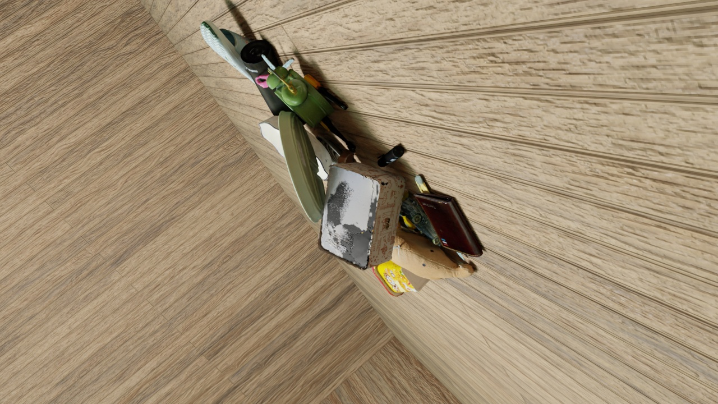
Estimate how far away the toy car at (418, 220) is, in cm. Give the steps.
Opposite edges: (407, 195), (441, 245)
True size parallel to the image plane: about 11.4 cm
Size in pixels = sqrt((441 - 407)^2 + (245 - 195)^2) = 60 px
Focal length: about 510 px
Depth = focal length * true size / size in pixels = 510 * 11.4 / 60 = 96.9 cm
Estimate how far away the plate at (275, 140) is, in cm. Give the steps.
Opposite edges: (259, 123), (331, 165)
True size parallel to the image plane: about 20.0 cm
Size in pixels = sqrt((331 - 259)^2 + (165 - 123)^2) = 83 px
Depth = focal length * true size / size in pixels = 510 * 20.0 / 83 = 122.9 cm
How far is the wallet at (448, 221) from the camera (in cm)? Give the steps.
Opposite edges: (413, 194), (482, 255)
True size parallel to the image plane: about 15.3 cm
Size in pixels = sqrt((482 - 413)^2 + (255 - 194)^2) = 92 px
Depth = focal length * true size / size in pixels = 510 * 15.3 / 92 = 84.8 cm
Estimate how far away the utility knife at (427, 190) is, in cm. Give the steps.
Opposite edges: (418, 173), (464, 260)
True size parallel to the image plane: about 17.3 cm
Size in pixels = sqrt((464 - 418)^2 + (260 - 173)^2) = 98 px
Depth = focal length * true size / size in pixels = 510 * 17.3 / 98 = 90.0 cm
